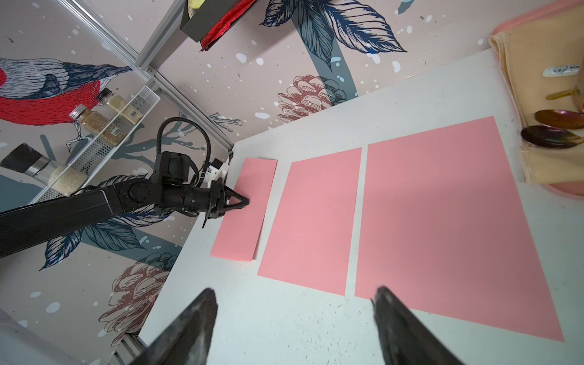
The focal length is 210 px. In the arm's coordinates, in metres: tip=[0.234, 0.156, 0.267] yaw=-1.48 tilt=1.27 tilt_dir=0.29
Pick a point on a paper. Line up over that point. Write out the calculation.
Paper: pixel (447, 247)
Going straight down, the gripper lands at: (406, 353)
Offset right in the image ≈ 0.091 m
Offset up in the image ≈ 0.104 m
Image right, in the arm's axes = (cos(yaw), sin(yaw)) = (cos(-1.48), sin(-1.48)) = (0.091, -0.996)
Image up, in the arm's axes = (-sin(yaw), cos(yaw)) = (0.996, 0.091)
Move = offset right × image right + offset up × image up = 0.091 × (0.091, -0.996) + 0.104 × (0.996, 0.091) = (0.112, -0.081) m
Goal = tip + move = (0.234, 0.156) + (0.112, -0.081) = (0.346, 0.075) m
Length of the move = √(0.112² + (-0.081)²) = 0.138 m
Lined up to begin with (within 0.02 m)? 0.138 ≥ 0.02, so no
